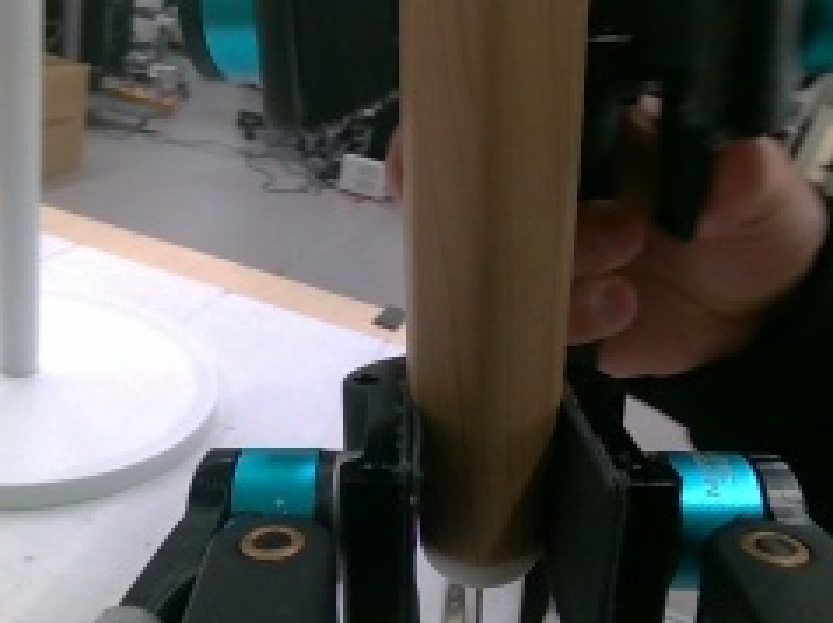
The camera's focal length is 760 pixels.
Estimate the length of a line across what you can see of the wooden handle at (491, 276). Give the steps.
Real span ≈ 1.7 cm
Edge pixels: (411, 276), (568, 276)
Apparent span = 568 - 411 = 157 px
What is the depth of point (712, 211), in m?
0.170
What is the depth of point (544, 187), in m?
0.079
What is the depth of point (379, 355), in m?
0.543
